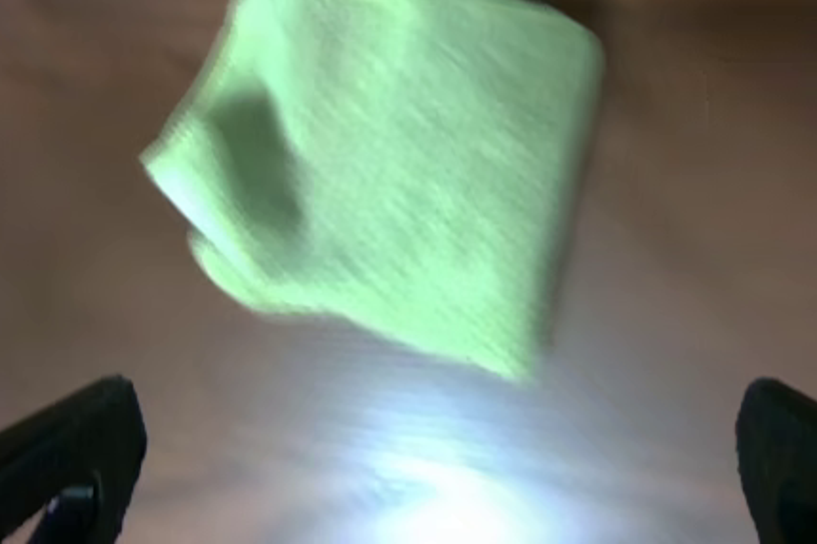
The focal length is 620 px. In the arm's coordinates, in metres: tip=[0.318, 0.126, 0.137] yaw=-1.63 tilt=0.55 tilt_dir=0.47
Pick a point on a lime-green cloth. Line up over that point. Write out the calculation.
Lime-green cloth: at (362, 156)
Going straight down, the gripper lands at: (542, 312)
Gap right in the picture ≈ -0.062 m
Gap up in the picture ≈ 0.055 m
Picture right, in the arm's axes = (cos(yaw), sin(yaw)) = (cos(-1.63), sin(-1.63)) = (-0.059, -0.998)
Picture up, in the arm's axes = (-sin(yaw), cos(yaw)) = (0.998, -0.059)
Move = gap right · picture right + gap up · picture up = -0.062 · (-0.059, -0.998) + 0.055 · (0.998, -0.059) = (0.059, 0.059) m
Goal = tip + move = (0.318, 0.126) + (0.059, 0.059) = (0.377, 0.185) m
Distance to move = √(0.059² + 0.059²) = 0.083 m
Lined up already (within 0.02 m)? 0.083 ≥ 0.02, so no
